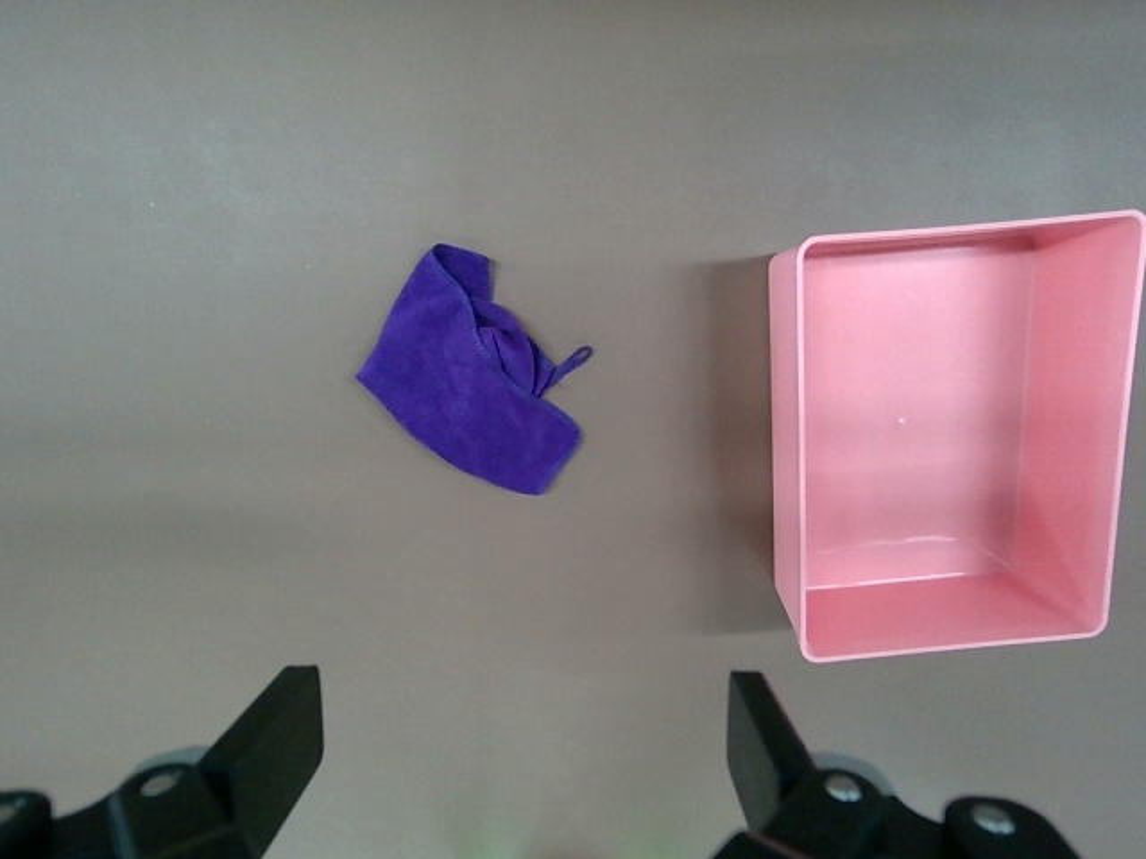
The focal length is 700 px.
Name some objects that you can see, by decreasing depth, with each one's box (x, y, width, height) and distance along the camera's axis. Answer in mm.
- pink plastic bin: [770, 211, 376, 451], 593 mm
- purple cloth: [356, 245, 235, 249], 558 mm

